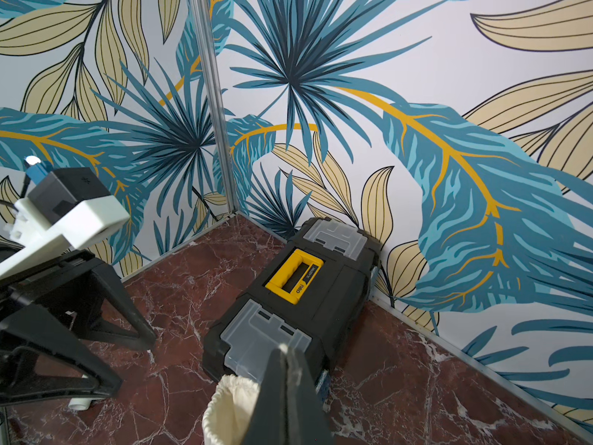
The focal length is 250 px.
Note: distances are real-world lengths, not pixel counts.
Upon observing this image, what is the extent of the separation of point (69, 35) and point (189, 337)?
2.176 ft

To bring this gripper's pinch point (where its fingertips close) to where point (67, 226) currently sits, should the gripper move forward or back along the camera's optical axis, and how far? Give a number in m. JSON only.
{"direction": "forward", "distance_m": 0.061}

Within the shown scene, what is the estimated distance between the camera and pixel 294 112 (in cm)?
62.8

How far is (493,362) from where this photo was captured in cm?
57.1

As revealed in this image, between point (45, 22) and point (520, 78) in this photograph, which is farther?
point (45, 22)

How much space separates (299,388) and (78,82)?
2.443 ft

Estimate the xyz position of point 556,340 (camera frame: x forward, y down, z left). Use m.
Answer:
(0.475, 0.198, -0.466)

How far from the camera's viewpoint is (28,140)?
0.501 m

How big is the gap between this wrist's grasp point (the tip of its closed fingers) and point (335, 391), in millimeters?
512

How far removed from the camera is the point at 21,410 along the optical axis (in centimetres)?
47.5

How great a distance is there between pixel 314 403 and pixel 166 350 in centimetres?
63.3

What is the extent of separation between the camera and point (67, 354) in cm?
15.6

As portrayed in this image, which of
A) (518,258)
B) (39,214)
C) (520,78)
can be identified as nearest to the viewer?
(39,214)

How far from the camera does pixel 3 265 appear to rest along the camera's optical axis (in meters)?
0.156

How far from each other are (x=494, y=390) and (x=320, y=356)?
0.408 m

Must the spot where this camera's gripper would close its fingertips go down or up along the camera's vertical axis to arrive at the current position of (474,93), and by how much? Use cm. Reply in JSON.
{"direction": "up", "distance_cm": 23.5}

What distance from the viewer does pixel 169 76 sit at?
66.4 centimetres

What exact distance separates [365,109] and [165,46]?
0.540 metres

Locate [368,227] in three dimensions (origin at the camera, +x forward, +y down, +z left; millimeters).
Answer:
(634, 10, -179)

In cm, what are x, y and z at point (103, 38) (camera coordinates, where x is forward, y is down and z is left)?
(53.1, -38.2, 43.1)

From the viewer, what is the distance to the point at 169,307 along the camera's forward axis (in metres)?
0.655

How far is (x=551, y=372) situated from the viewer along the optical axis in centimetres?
50.4

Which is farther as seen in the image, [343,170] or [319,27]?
[343,170]

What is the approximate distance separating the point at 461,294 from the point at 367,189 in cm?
28.8

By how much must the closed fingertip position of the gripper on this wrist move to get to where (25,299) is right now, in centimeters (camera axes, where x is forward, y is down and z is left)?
(6.4, -0.1, 17.9)

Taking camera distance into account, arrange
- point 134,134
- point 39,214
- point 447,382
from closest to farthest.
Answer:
point 39,214 → point 447,382 → point 134,134

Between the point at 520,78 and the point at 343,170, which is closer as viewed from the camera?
the point at 520,78
